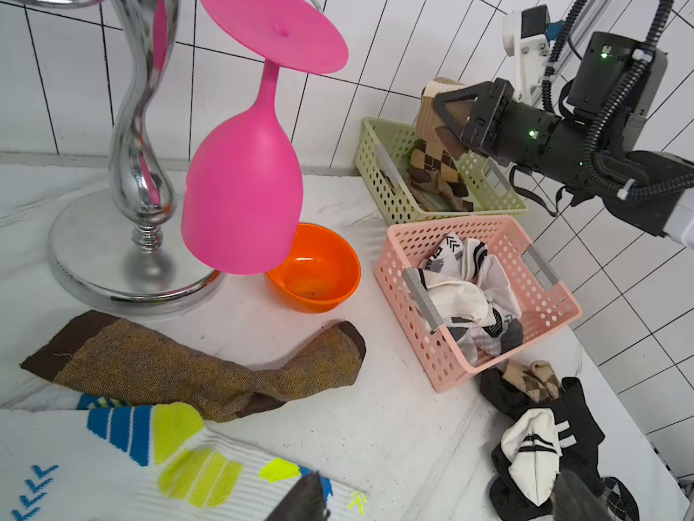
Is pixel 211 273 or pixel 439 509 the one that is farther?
pixel 211 273

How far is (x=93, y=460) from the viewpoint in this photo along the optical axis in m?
0.30

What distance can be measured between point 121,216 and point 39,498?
9.57 inches

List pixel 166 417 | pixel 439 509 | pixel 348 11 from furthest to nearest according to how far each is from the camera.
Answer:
pixel 348 11, pixel 439 509, pixel 166 417

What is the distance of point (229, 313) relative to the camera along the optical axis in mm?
427

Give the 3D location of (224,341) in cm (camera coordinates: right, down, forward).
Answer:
(-11.9, 8.0, 40.6)

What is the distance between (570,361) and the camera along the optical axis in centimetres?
56.2

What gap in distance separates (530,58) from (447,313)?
290mm

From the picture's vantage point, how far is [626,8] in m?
0.56

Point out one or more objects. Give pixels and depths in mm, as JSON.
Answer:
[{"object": "white sock", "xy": [58, 462], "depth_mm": 293}]

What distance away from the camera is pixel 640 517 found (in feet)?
1.38

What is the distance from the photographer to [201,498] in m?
0.30

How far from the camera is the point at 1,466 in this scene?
0.29 m

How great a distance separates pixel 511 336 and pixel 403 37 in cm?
44.2

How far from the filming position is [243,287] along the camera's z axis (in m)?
0.45

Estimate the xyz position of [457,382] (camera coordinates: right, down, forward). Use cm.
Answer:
(13.7, 14.1, 41.9)

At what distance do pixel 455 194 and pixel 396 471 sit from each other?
19.08 inches

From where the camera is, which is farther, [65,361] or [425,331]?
[425,331]
